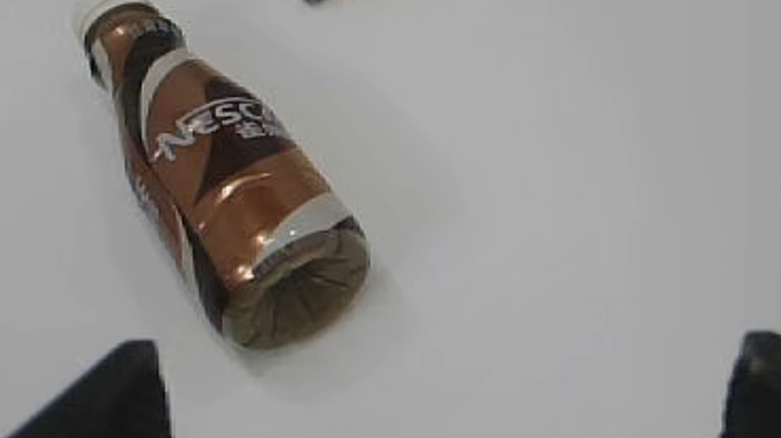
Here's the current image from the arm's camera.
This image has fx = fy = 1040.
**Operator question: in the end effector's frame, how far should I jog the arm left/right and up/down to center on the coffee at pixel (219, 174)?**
2.7 inches left, then 2.9 inches down

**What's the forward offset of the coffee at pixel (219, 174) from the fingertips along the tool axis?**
8.2 inches

